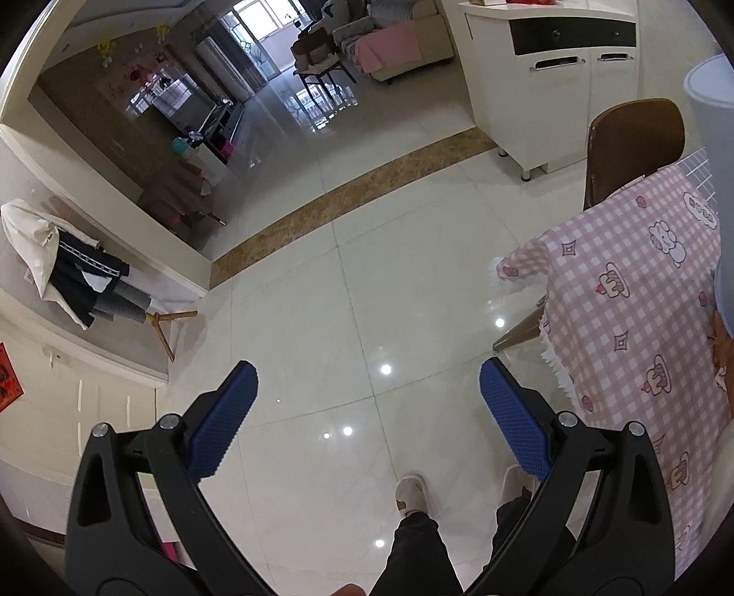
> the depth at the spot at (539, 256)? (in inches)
15.0 inches or so.
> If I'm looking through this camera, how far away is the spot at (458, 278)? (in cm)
113.6 centimeters.
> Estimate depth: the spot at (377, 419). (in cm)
Maybe 99.8 centimeters.
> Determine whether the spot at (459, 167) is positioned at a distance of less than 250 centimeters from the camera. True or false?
true
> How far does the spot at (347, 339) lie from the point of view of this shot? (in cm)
The depth is 121.0 centimeters.
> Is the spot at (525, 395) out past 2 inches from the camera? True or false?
true
